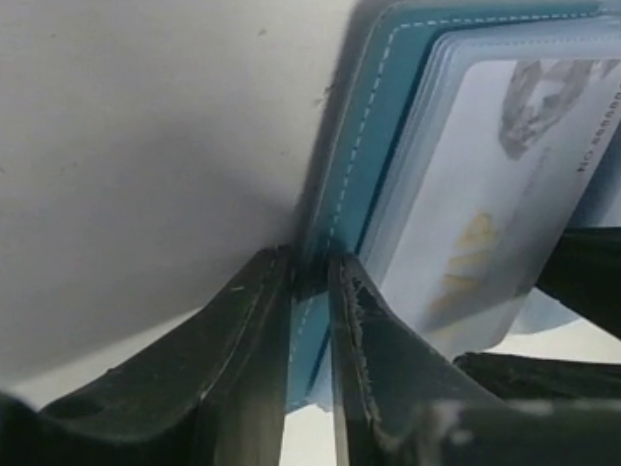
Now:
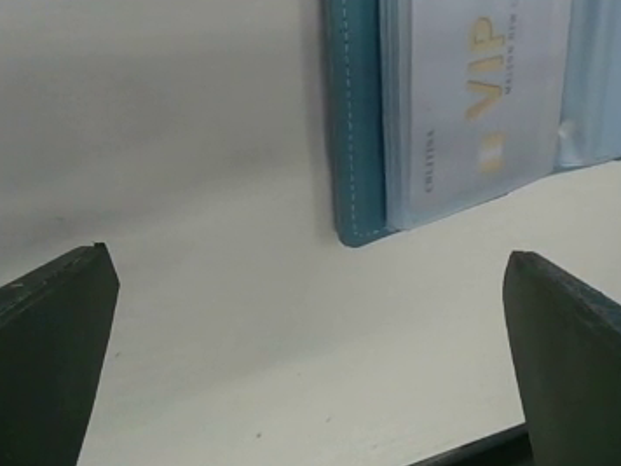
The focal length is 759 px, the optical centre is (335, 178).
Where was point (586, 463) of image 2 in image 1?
on the gripper
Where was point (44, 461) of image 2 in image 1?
on the gripper
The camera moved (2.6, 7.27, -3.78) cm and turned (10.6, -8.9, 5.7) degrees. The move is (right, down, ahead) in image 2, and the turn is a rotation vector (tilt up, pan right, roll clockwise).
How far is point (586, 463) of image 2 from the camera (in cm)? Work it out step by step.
In image 1: it moves with the camera, so can't triangulate
Depth: about 10.1 cm
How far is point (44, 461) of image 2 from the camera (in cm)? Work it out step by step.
In image 1: it moves with the camera, so can't triangulate
Depth: about 11.4 cm
